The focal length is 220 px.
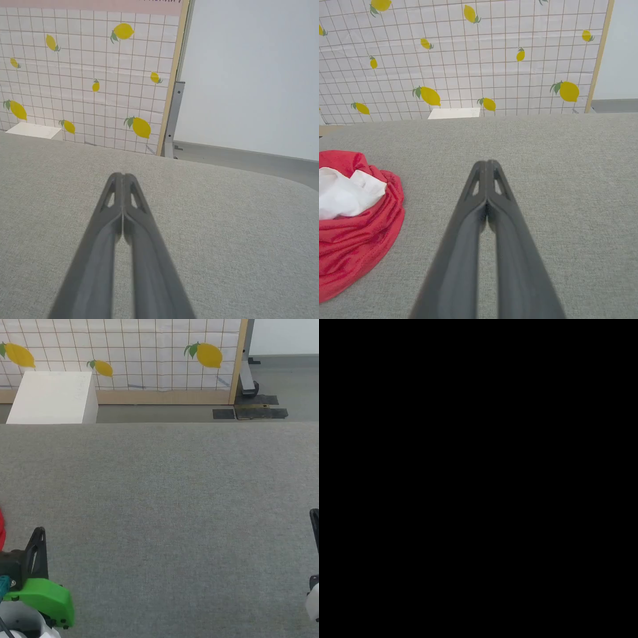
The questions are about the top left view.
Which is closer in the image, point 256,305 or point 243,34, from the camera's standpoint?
point 256,305

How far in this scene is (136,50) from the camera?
2.572ft

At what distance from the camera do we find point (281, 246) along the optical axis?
0.309m

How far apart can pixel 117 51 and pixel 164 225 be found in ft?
2.319

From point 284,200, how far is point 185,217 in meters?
0.185

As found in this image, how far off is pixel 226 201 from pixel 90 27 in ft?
2.434

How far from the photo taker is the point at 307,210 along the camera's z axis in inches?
15.27

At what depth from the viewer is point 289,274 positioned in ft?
0.909

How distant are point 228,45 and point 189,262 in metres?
0.912

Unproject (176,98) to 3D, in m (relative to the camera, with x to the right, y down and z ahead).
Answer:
(0.072, -0.269, 1.007)

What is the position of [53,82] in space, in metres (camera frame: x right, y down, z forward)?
(-0.437, -0.323, 0.845)

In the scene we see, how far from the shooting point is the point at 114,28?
74.6 cm

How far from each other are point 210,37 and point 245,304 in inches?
36.82

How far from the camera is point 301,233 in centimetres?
34.0

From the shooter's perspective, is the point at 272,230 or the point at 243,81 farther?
the point at 243,81

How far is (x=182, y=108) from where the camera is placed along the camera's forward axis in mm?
1073

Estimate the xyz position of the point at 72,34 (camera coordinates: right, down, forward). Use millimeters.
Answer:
(-315, -463, 753)

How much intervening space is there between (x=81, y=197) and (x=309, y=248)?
1.016ft

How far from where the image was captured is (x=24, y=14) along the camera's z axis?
28.07 inches

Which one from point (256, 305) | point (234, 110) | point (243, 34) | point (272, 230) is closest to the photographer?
point (256, 305)

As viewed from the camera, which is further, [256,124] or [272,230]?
[256,124]

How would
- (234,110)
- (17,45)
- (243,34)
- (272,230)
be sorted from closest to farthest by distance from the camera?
(272,230) < (17,45) < (243,34) < (234,110)

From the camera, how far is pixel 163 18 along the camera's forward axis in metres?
0.734
